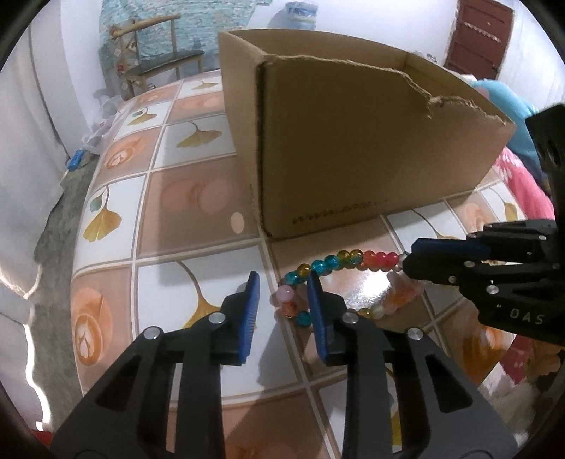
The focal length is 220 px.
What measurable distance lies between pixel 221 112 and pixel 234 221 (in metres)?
0.183

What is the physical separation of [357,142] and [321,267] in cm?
7.9

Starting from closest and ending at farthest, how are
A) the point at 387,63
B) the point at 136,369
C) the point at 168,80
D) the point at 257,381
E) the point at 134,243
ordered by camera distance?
the point at 136,369 → the point at 257,381 → the point at 134,243 → the point at 387,63 → the point at 168,80

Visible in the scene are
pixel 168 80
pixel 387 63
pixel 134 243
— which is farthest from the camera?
pixel 168 80

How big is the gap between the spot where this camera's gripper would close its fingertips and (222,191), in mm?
89

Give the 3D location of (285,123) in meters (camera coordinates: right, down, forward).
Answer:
(0.000, -0.037, 0.074)

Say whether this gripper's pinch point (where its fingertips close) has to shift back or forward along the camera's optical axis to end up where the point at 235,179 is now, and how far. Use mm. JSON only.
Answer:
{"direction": "forward", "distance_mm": 50}

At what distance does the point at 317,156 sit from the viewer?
0.092m

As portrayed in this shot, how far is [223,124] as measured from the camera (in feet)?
0.767

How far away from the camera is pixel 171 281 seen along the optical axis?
0.125 m

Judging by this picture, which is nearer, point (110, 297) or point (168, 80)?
point (110, 297)

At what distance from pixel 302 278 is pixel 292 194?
0.173 ft

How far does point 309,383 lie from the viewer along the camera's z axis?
0.315 ft

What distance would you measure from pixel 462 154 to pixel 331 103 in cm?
14.1

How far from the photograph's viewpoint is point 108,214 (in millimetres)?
148

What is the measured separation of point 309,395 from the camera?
92 millimetres

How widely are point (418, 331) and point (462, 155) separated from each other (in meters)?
0.151

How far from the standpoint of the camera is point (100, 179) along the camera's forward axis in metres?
0.175

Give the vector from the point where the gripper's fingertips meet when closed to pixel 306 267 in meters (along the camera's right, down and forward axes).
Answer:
(0.014, -0.008, 0.004)

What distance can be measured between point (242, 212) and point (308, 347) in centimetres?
10.5

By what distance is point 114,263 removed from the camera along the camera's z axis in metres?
0.124

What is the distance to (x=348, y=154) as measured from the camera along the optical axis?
0.312 ft

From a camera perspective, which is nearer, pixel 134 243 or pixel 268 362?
pixel 268 362

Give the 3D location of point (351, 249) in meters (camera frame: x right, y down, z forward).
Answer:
(0.048, 0.018, 0.148)

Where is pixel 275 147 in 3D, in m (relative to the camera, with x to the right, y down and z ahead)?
(-0.003, -0.031, 0.082)

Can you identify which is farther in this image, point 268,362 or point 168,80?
point 168,80

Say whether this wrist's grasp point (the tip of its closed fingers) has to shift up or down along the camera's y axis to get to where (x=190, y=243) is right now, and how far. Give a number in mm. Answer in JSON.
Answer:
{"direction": "up", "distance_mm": 21}
